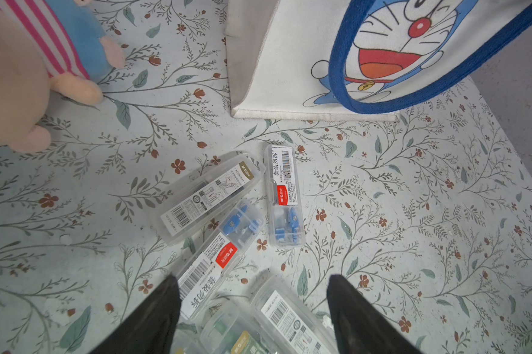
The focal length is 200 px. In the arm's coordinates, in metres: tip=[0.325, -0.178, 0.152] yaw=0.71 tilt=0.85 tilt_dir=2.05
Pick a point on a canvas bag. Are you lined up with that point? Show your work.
Canvas bag: pixel (335, 62)
Where the gripper would land if lowered straight down: (227, 265)
Gap right in the picture ≈ 0.074 m
Gap up in the picture ≈ 0.163 m
Picture right, in the arm's axes = (cos(yaw), sin(yaw)) = (cos(0.71), sin(0.71)) = (0.758, 0.652)
Picture up, in the arm's axes = (-sin(yaw), cos(yaw)) = (-0.652, 0.758)
Move = gap right × picture right + gap up × picture up = 0.074 × (0.758, 0.652) + 0.163 × (-0.652, 0.758) = (-0.050, 0.172) m
Goal = tip + move = (0.325, -0.178) + (-0.050, 0.172) = (0.275, -0.006) m
Distance to move = √((-0.050)² + 0.172²) = 0.179 m
Lined up (within 0.02 m)? 0.179 ≥ 0.02, so no
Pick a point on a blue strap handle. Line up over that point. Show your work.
Blue strap handle: pixel (349, 23)
Where the gripper would land if lowered straight down: (227, 265)
Gap right in the picture ≈ 0.069 m
Gap up in the picture ≈ 0.169 m
Picture right, in the arm's axes = (cos(yaw), sin(yaw)) = (cos(0.71), sin(0.71)) = (0.758, 0.652)
Picture up, in the arm's axes = (-sin(yaw), cos(yaw)) = (-0.652, 0.758)
Move = gap right × picture right + gap up × picture up = 0.069 × (0.758, 0.652) + 0.169 × (-0.652, 0.758) = (-0.058, 0.173) m
Goal = tip + move = (0.325, -0.178) + (-0.058, 0.173) = (0.267, -0.005) m
Distance to move = √((-0.058)² + 0.173²) = 0.182 m
Lined up before the move (within 0.02 m)? 0.182 ≥ 0.02, so no
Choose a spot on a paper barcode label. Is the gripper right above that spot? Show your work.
Paper barcode label: pixel (296, 333)
Where the gripper would land if lowered straight down: (227, 265)
Gap right in the picture ≈ 0.075 m
Gap up in the picture ≈ -0.062 m
Picture right, in the arm's axes = (cos(yaw), sin(yaw)) = (cos(0.71), sin(0.71)) = (0.758, 0.652)
Picture up, in the arm's axes = (-sin(yaw), cos(yaw)) = (-0.652, 0.758)
Move = gap right × picture right + gap up × picture up = 0.075 × (0.758, 0.652) + (-0.062) × (-0.652, 0.758) = (0.097, 0.002) m
Goal = tip + move = (0.325, -0.178) + (0.097, 0.002) = (0.422, -0.176) m
Distance to move = √(0.097² + 0.002²) = 0.097 m
Lined up (within 0.02 m)? 0.097 ≥ 0.02, so no
